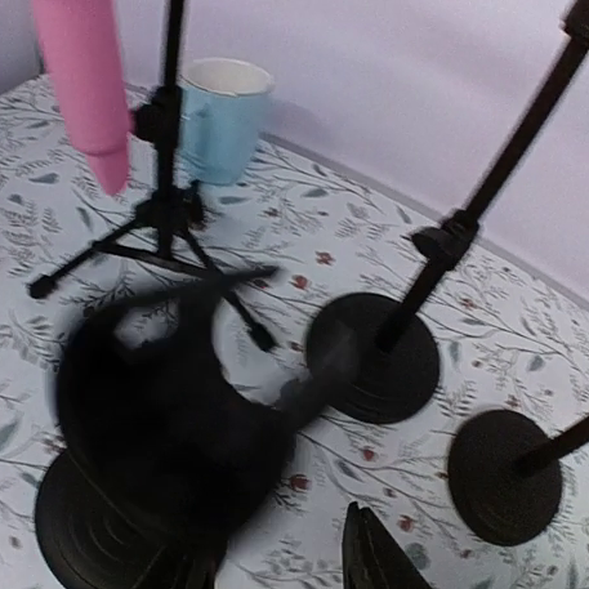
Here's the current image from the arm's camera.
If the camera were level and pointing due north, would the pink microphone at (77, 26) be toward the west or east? west
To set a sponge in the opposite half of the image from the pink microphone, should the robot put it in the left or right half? right
